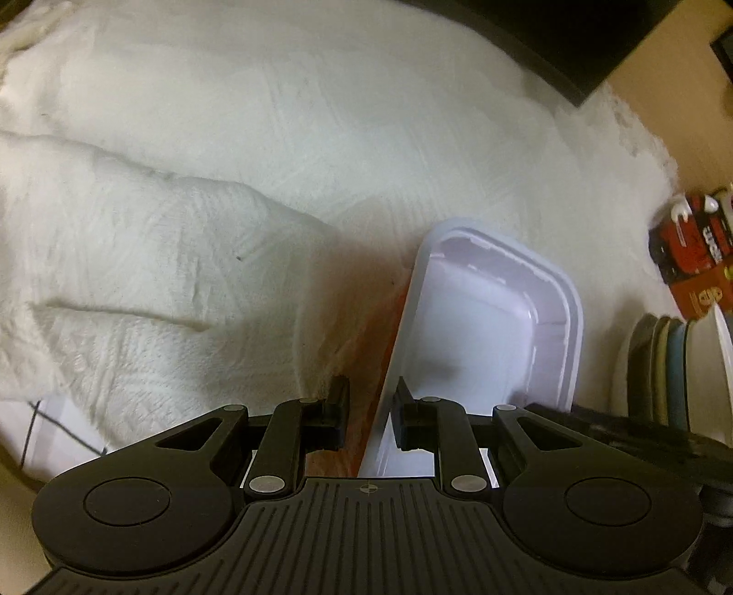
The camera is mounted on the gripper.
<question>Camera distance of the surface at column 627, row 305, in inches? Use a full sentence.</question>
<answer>The depth of the surface at column 627, row 305 is 12.8 in.</answer>
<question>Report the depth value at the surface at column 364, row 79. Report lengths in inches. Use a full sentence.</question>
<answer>The camera sees the surface at column 364, row 79 at a depth of 7.7 in.</answer>
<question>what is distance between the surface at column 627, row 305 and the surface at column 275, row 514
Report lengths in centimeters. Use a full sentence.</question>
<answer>In the real scene, the surface at column 627, row 305 and the surface at column 275, row 514 are separated by 42.9 cm, point to point.</answer>
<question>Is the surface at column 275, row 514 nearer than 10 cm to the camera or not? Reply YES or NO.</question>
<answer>YES</answer>
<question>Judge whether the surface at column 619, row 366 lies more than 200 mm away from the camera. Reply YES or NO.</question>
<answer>YES</answer>
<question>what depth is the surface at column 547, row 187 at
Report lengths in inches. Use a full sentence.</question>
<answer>In camera coordinates, the surface at column 547, row 187 has a depth of 10.6 in.</answer>
